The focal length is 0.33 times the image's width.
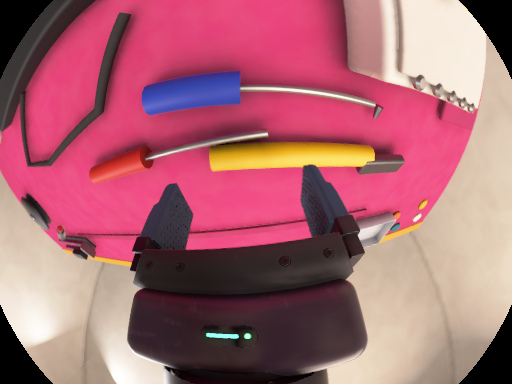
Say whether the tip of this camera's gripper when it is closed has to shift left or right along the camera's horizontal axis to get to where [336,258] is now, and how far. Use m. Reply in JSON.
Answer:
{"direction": "right", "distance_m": 0.042}

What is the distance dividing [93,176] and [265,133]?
27.4 centimetres

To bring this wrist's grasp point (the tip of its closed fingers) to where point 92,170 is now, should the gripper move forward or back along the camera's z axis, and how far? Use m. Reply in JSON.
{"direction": "forward", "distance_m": 0.048}

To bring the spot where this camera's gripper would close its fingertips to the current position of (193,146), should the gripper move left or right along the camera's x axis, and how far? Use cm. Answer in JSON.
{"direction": "left", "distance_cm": 6.1}

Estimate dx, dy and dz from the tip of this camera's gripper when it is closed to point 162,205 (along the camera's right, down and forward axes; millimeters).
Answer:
(-52, 9, -30)

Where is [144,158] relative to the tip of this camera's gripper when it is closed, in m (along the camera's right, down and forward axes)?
(-0.134, -0.044, 0.053)

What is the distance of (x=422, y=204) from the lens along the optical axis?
32.9 centimetres

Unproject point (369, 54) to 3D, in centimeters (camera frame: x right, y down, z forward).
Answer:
(10.2, -12.4, 9.0)

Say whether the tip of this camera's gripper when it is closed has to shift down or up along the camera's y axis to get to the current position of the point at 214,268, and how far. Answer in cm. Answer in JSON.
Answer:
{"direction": "down", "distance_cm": 3.0}

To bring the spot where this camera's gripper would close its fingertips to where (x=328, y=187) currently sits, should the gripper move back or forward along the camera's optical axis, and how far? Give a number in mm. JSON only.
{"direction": "back", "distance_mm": 36}

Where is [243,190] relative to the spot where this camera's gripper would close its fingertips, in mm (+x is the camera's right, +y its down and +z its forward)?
(-8, -3, 132)

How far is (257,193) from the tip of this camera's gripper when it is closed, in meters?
0.14

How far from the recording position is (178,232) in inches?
4.40

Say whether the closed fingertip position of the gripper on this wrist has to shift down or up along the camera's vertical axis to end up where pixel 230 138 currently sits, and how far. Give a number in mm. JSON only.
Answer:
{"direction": "up", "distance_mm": 60}

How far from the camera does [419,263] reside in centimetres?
116.5

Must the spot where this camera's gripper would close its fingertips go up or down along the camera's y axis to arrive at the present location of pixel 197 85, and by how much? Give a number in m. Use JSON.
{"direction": "up", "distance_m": 0.097}

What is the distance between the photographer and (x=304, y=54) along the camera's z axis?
133mm

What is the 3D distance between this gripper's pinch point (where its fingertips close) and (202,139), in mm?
95
